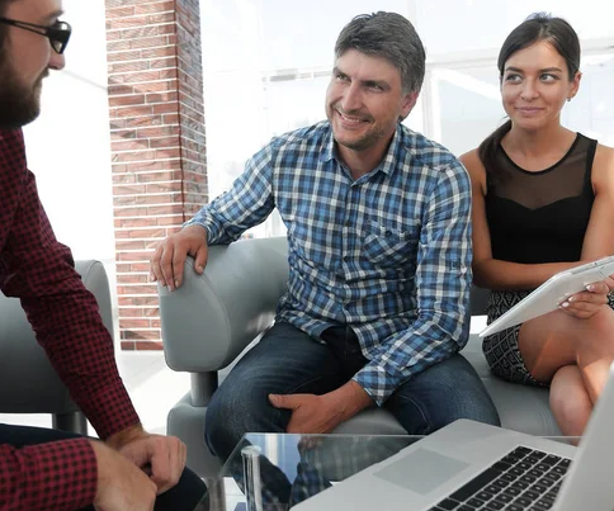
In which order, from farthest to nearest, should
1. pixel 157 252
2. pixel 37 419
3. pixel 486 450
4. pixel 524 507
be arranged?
pixel 37 419
pixel 157 252
pixel 486 450
pixel 524 507

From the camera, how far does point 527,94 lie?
161 centimetres

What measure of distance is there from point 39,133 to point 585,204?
12.5 feet

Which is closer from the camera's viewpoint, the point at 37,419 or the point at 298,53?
the point at 37,419

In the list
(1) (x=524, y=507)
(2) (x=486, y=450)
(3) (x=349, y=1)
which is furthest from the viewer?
(3) (x=349, y=1)

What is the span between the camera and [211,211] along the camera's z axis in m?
1.66

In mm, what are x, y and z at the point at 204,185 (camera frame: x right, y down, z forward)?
(-717, -489, 4331)

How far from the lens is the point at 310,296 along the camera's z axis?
63.9 inches

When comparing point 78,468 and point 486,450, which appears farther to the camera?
point 486,450

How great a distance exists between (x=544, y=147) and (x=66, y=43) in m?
1.26

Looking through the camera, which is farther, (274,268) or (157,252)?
(274,268)

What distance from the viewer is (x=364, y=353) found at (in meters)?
1.52

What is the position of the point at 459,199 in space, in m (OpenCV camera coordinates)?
(0.37, -0.13, 1.52)

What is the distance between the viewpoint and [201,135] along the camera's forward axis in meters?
4.31

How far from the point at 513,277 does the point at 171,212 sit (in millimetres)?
2724

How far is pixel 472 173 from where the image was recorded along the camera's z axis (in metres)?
1.69

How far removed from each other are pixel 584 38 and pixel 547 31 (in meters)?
4.62

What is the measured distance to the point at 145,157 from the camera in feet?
12.8

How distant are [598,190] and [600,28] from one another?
4.78 m

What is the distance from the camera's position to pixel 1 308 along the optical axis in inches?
45.8

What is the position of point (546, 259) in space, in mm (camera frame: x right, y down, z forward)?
(617, 10, 1637)

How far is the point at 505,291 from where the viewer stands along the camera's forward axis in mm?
1634

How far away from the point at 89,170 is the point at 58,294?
14.1 ft
